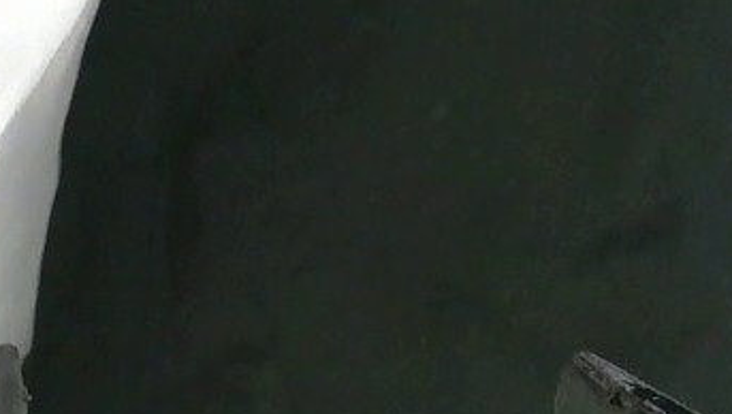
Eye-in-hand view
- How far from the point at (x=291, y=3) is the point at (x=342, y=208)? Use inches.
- 2.1 in
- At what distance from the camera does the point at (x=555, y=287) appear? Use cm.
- 28.6 cm
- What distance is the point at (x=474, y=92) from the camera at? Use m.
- 0.247 m
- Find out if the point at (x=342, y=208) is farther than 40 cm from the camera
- no
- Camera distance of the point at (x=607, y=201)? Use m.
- 0.285 m
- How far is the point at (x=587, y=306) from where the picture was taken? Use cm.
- 29.6 cm
